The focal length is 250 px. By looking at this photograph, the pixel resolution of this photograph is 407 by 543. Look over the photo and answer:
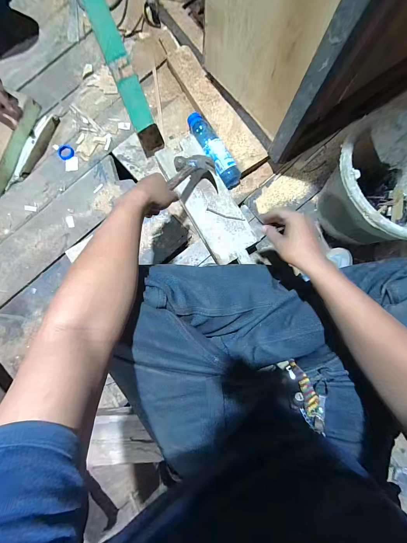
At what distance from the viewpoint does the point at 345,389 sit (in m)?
0.392

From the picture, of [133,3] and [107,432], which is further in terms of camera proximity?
[133,3]

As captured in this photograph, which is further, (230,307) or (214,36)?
(214,36)

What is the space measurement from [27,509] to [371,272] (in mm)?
507

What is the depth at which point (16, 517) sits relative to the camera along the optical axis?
153 millimetres

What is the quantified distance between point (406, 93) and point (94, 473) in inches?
51.15

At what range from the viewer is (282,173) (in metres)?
0.692

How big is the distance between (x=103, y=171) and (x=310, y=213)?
589mm

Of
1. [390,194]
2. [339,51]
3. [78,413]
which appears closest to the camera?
[78,413]

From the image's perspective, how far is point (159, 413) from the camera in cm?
40.4

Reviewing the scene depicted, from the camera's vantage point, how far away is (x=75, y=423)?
8.27 inches

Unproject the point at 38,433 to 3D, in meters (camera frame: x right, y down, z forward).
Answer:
(-0.127, 0.125, 0.190)

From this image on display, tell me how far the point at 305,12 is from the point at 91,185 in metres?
0.576

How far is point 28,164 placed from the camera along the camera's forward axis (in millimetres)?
683

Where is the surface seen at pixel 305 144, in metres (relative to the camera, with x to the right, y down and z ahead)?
(0.277, -0.346, 0.672)

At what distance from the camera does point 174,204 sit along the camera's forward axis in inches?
26.62

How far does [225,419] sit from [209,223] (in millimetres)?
411

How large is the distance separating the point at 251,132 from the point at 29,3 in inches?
30.39

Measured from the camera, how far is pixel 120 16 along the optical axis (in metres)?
0.703

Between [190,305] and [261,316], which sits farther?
[261,316]

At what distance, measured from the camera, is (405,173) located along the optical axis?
0.612 meters

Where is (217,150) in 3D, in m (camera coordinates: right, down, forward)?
(0.035, -0.310, 0.630)

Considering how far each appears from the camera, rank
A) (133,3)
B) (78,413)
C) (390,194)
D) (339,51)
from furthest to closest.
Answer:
(133,3) > (390,194) > (339,51) > (78,413)
